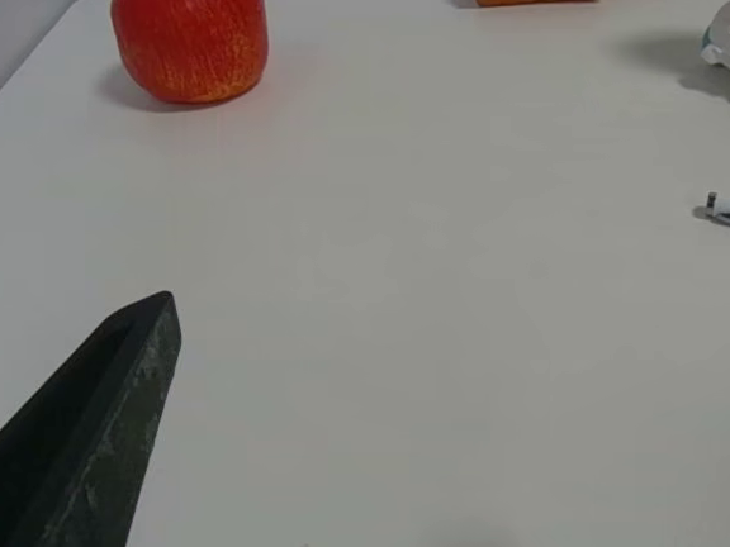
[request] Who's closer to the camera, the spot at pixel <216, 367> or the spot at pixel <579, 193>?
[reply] The spot at pixel <216, 367>.
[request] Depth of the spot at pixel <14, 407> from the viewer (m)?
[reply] 0.301 meters.
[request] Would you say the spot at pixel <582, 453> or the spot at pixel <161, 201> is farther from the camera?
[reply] The spot at pixel <161, 201>.
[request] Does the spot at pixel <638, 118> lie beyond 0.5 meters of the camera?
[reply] No.
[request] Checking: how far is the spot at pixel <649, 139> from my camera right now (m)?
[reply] 0.387 meters.
